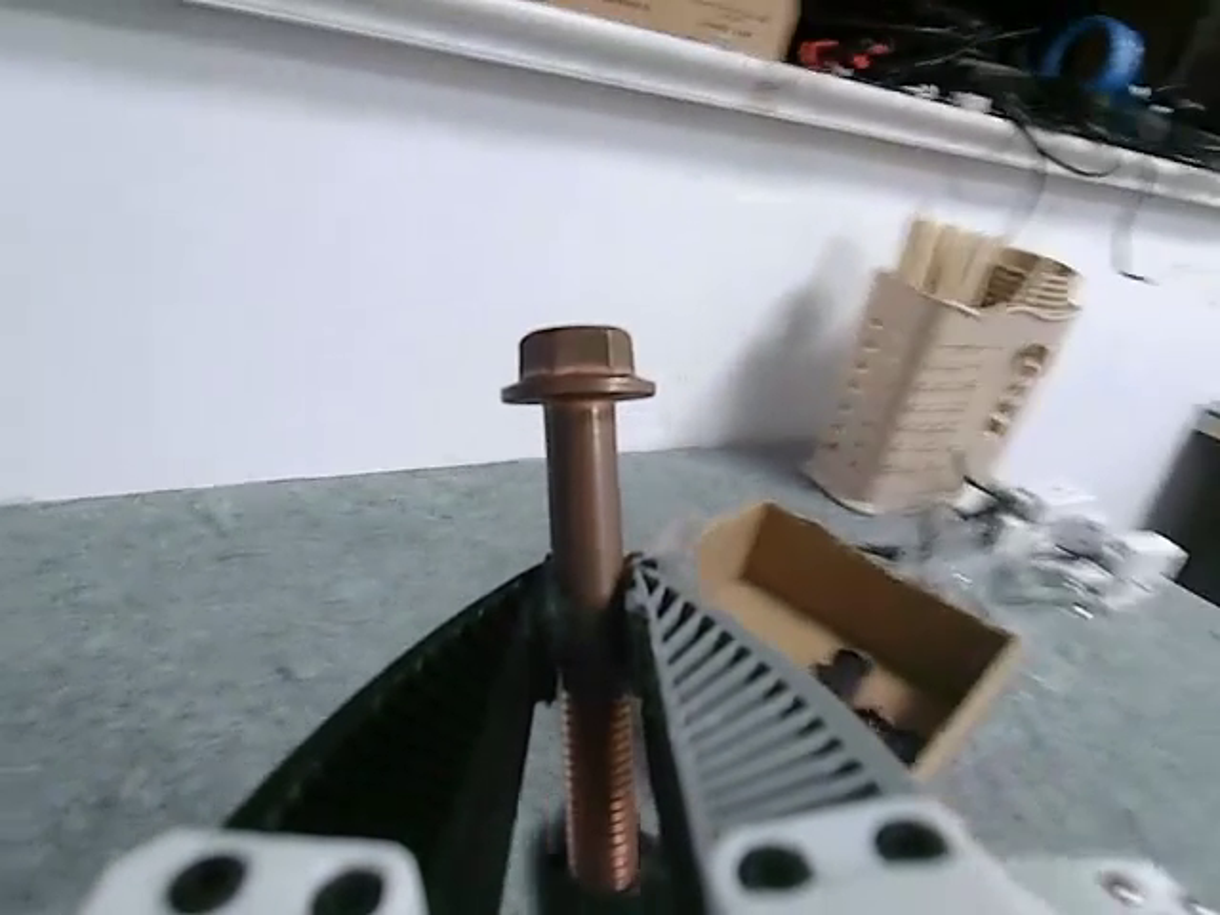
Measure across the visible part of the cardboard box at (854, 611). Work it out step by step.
Physical size ~ 15.6 cm
Edge pixels: (740, 514), (980, 718)
Size in the image = sqrt((980 - 740)**2 + (718 - 514)**2) = 315 px
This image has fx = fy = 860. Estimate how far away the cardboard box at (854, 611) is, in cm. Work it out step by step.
Distance = focal length * physical size / size in the image = 860 * 15.6 / 315 = 42.6 cm
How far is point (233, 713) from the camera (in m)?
0.325
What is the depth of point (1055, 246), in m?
0.759
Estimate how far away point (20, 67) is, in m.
0.344
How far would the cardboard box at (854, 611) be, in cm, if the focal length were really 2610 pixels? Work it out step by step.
Distance = focal length * physical size / size in the image = 2610 * 15.6 / 315 = 129.3 cm
